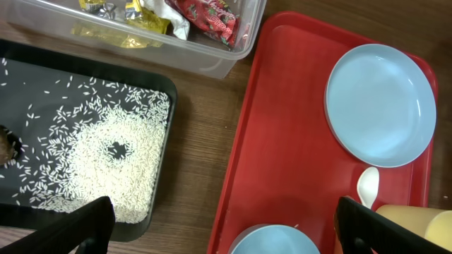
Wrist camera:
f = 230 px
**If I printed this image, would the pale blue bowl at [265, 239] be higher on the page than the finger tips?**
no

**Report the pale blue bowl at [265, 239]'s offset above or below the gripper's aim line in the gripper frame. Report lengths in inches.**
down 7.3

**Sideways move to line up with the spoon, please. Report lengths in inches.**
right 8.1

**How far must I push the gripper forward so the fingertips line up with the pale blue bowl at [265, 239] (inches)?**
5.1

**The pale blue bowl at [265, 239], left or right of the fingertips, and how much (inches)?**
right 2.0

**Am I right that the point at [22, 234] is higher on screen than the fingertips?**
no

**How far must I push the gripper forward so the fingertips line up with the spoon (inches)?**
7.4

